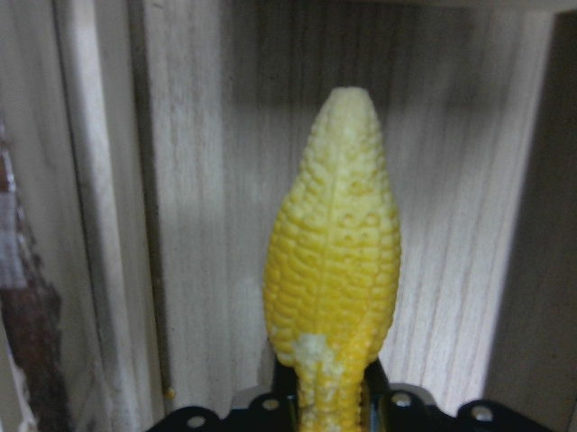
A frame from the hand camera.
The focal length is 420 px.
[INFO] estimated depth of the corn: 11.4 centimetres
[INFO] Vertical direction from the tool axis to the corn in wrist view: up
